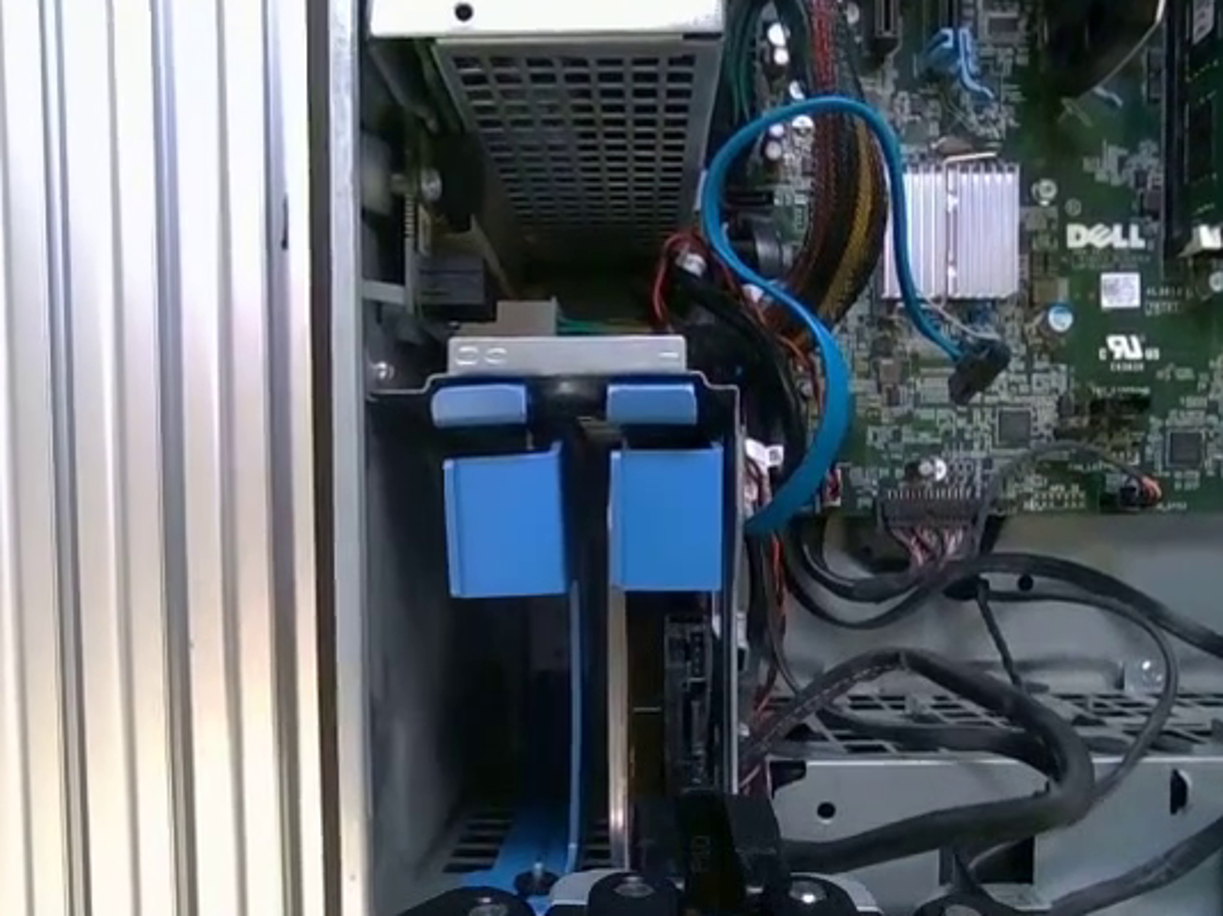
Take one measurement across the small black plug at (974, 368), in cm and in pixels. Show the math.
Physical size: about 2.3 cm
Edges: (951, 392), (1001, 342)
Size in pixels = sqrt((1001 - 951)^2 + (392 - 342)^2) = 71 px
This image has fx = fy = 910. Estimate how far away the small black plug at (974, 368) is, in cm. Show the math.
Depth = focal length * physical size / size in pixels = 910 * 2.3 / 71 = 29.5 cm
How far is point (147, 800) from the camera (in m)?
0.334
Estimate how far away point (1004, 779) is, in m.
0.227
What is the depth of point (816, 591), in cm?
31.2
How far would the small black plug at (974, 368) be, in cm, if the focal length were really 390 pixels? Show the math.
Depth = focal length * physical size / size in pixels = 390 * 2.3 / 71 = 12.6 cm
